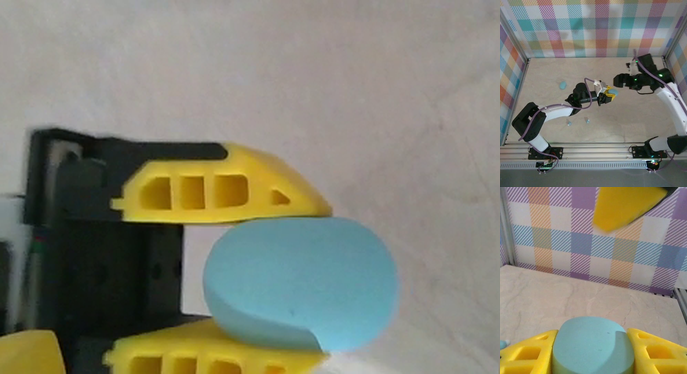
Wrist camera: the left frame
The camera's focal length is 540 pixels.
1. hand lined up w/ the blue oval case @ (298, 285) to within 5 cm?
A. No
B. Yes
B
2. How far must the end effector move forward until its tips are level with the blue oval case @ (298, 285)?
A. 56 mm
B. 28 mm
A
